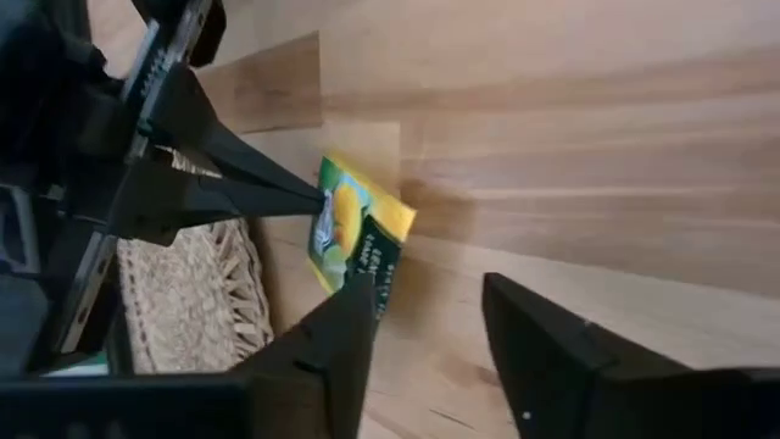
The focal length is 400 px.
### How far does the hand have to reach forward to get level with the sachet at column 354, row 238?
approx. 65 mm

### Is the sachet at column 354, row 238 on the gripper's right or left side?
left

